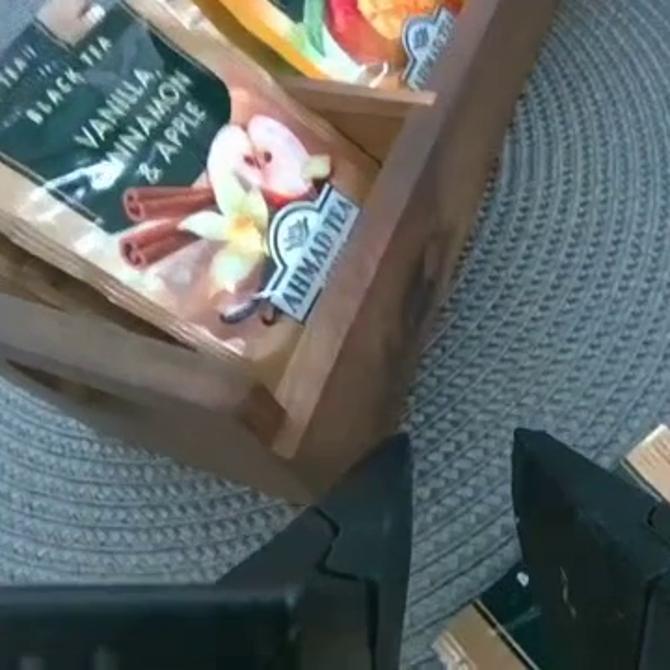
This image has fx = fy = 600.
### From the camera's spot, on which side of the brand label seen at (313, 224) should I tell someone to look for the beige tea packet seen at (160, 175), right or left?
Left.

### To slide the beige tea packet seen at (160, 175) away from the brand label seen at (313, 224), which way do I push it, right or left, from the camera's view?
Left.

